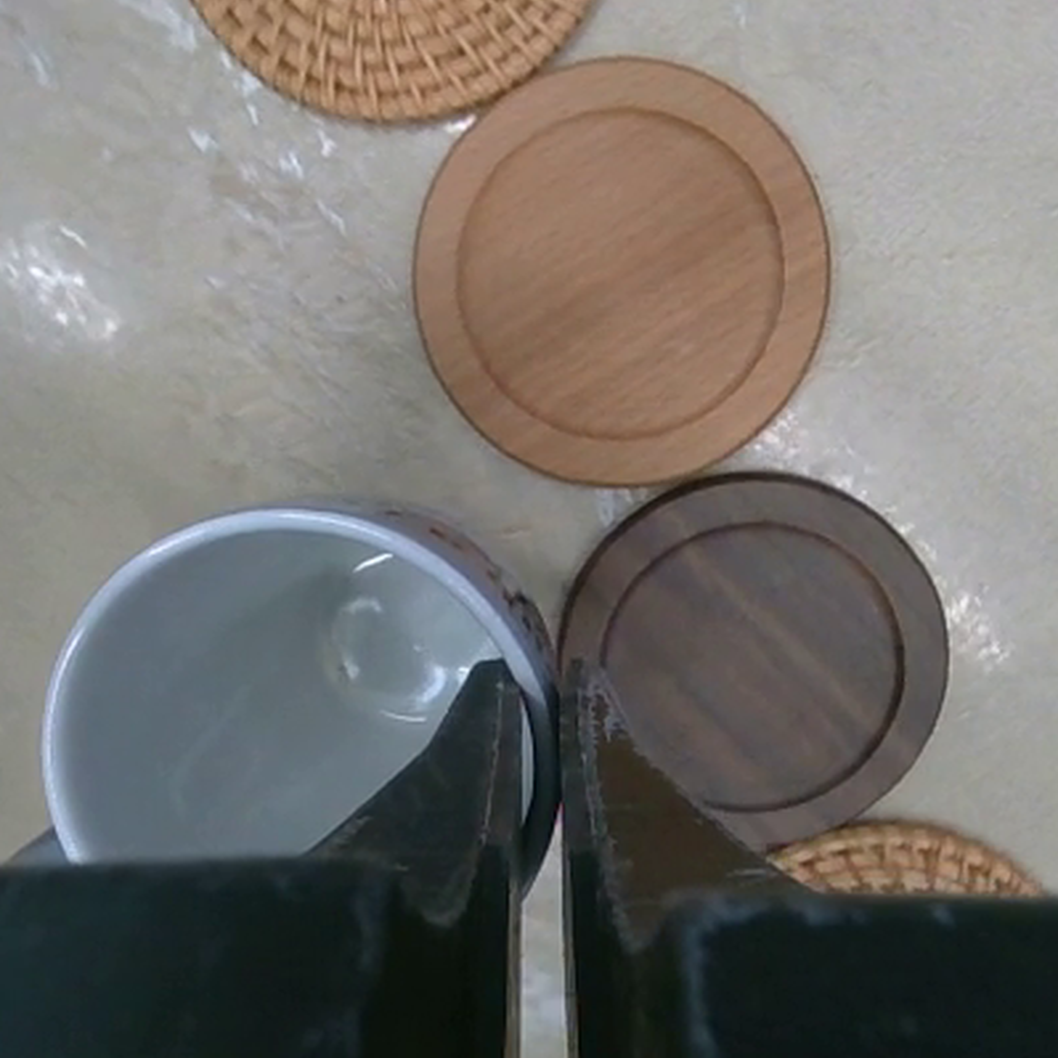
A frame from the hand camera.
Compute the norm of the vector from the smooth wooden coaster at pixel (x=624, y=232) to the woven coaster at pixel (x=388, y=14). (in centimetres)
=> My estimate is 6.6 cm.
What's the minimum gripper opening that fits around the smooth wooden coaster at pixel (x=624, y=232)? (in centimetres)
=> Close to 8.8 cm.
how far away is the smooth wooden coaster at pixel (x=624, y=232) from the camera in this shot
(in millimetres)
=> Estimated at 222 mm.
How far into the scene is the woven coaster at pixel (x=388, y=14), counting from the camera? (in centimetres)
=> Depth: 21.5 cm.
